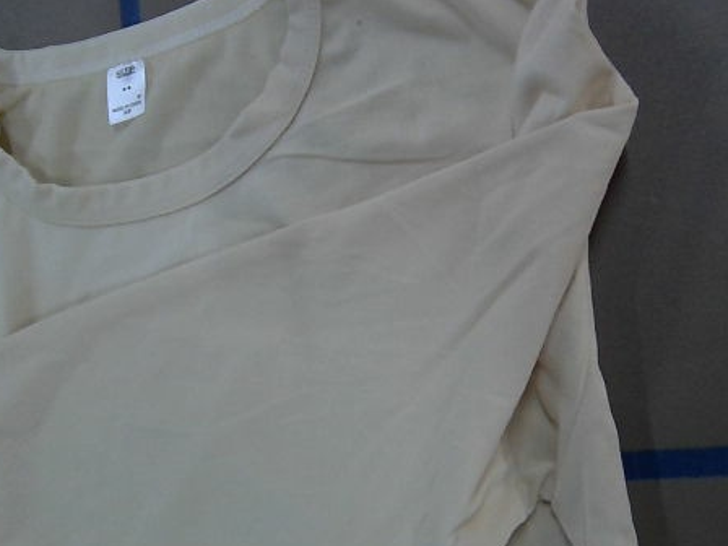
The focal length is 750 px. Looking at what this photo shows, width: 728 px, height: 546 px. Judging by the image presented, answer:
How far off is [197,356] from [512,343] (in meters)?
0.138

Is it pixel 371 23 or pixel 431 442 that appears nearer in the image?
pixel 431 442

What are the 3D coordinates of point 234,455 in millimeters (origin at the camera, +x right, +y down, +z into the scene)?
(-51, 73, 304)

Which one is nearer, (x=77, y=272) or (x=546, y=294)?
(x=546, y=294)

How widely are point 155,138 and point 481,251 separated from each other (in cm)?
15.6

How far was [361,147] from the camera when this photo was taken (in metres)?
0.291

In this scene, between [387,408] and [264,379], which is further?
[264,379]

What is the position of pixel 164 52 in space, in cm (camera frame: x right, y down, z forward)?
(-8.5, -9.4, 32.9)

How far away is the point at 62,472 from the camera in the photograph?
34.0 centimetres

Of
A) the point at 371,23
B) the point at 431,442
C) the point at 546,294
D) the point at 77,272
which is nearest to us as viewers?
the point at 546,294

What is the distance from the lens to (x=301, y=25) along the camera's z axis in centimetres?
30.2

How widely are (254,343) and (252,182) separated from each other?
6.5cm

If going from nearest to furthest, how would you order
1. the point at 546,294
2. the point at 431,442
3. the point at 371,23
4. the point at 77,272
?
the point at 546,294 → the point at 431,442 → the point at 371,23 → the point at 77,272

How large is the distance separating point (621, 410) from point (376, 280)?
100mm

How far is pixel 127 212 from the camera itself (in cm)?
33.3

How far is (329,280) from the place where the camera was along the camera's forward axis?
11.54 inches

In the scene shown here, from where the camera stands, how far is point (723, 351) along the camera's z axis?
0.790 feet

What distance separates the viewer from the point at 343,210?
290 millimetres

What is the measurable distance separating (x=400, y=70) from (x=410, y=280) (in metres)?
0.080

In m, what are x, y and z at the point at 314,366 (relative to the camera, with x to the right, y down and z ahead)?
(-0.019, 0.036, 0.295)

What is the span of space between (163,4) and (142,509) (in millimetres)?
215

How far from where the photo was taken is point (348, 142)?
293 mm

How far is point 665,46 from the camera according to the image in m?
0.250
